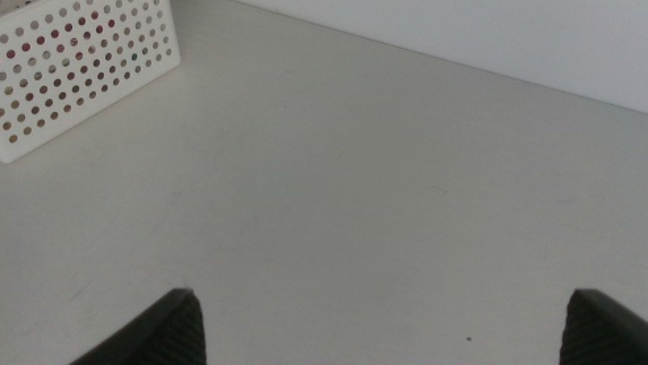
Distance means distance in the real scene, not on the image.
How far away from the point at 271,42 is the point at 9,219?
0.382 meters

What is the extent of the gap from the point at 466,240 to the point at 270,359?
0.617 feet

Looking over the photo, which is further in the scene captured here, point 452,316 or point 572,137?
point 572,137

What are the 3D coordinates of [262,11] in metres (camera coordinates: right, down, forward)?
(-0.088, -0.248, 0.863)

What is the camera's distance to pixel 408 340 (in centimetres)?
43.0

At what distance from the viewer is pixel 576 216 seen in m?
0.506

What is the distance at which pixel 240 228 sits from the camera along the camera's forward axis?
20.88 inches

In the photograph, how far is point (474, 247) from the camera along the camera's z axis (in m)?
0.491

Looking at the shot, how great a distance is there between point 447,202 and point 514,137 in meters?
0.120

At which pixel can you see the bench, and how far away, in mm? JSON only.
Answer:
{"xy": [366, 198], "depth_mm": 546}

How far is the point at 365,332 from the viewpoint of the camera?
438 mm

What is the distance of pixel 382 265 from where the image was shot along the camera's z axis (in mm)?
484

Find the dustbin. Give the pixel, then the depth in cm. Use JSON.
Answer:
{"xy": [57, 44], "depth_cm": 60.5}

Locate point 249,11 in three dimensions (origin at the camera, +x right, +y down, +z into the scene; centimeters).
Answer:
(-10.8, -24.8, 86.7)

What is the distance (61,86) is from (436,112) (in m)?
0.393

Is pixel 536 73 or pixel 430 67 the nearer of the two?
pixel 536 73

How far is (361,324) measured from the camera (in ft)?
1.456

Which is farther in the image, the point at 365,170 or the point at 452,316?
the point at 365,170

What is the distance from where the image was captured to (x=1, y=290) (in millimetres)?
498
